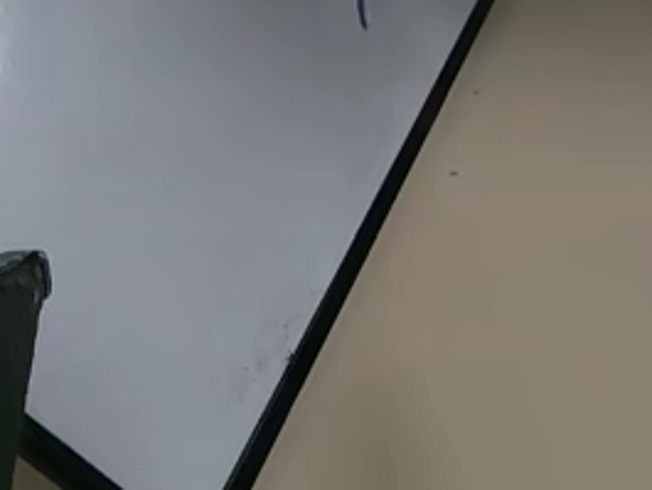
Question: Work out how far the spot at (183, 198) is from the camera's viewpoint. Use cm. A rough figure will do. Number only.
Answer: 18

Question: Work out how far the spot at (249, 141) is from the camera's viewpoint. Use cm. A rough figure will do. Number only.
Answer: 19

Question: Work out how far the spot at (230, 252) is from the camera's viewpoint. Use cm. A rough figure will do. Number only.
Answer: 18

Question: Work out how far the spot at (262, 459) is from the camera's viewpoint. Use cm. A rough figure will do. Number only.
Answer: 17

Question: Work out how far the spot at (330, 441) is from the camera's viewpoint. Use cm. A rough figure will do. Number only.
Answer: 18

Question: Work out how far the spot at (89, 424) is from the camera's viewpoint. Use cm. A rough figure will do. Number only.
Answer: 16

